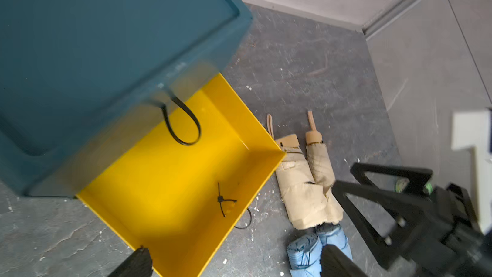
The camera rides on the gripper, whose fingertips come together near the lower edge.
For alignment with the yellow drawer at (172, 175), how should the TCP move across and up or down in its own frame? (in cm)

Left: 8.1 cm, then down: 6.2 cm

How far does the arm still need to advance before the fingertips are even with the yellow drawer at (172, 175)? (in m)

About 0.154 m

